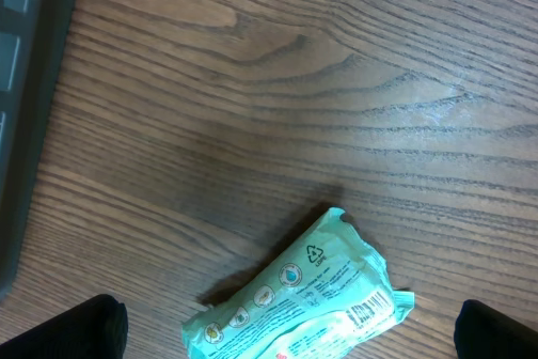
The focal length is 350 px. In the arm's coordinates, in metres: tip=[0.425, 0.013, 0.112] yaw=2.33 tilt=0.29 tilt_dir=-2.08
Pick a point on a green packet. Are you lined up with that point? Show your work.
Green packet: pixel (301, 294)
Where the gripper would land: (303, 214)
Offset right in the image ≈ 0.000 m
Offset up in the image ≈ -0.039 m
Image right, in the arm's axes = (cos(yaw), sin(yaw)) = (cos(2.33), sin(2.33)) = (-0.688, 0.725)
Image up, in the arm's axes = (-sin(yaw), cos(yaw)) = (-0.725, -0.688)
Move = offset right × image right + offset up × image up = 0.000 × (-0.688, 0.725) + (-0.039) × (-0.725, -0.688) = (0.028, 0.027) m
Goal = tip + move = (0.425, 0.013) + (0.028, 0.027) = (0.453, 0.040) m
Distance to move = √(0.028² + 0.027²) = 0.039 m
Lined up (within 0.02 m)? 0.039 ≥ 0.02, so no
